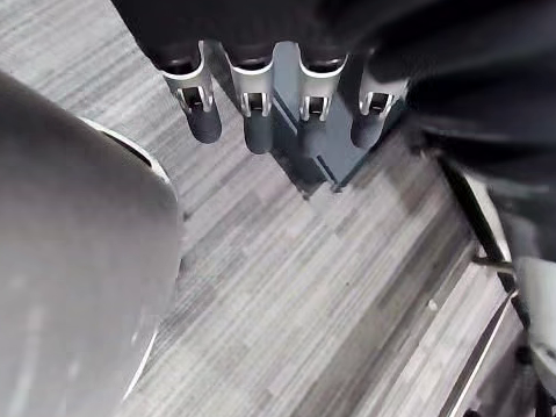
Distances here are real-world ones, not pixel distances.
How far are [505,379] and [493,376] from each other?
0.057 m

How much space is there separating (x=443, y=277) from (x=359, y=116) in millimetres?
812

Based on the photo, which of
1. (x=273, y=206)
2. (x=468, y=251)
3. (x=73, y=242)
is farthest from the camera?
(x=468, y=251)

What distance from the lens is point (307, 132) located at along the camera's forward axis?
16.6 cm

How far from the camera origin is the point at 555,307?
0.093 metres

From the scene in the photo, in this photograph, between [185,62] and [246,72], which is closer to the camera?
[185,62]

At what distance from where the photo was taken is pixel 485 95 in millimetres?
61

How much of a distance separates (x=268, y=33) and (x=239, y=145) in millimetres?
547

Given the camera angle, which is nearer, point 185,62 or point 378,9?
point 378,9

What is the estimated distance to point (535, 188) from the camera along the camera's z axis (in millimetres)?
67

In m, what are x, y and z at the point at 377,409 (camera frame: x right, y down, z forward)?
(0.226, 0.454, 0.757)

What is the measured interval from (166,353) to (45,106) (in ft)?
1.715

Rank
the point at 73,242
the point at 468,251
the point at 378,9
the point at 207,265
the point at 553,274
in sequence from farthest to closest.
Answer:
the point at 468,251 > the point at 207,265 > the point at 73,242 > the point at 553,274 > the point at 378,9

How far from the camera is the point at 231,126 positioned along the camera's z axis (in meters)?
0.614

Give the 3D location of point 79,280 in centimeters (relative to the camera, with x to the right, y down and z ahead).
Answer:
(-6.0, 2.2, 10.9)

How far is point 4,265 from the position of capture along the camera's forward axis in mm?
86

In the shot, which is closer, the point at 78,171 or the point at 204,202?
the point at 78,171

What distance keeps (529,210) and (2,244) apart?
11.9 cm

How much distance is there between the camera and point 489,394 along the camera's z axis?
926 millimetres

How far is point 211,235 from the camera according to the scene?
59.7cm

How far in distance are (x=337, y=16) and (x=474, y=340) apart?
1.057m

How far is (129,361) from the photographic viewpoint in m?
0.147

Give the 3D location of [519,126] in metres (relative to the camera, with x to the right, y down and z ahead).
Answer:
(0.042, -0.014, 0.061)
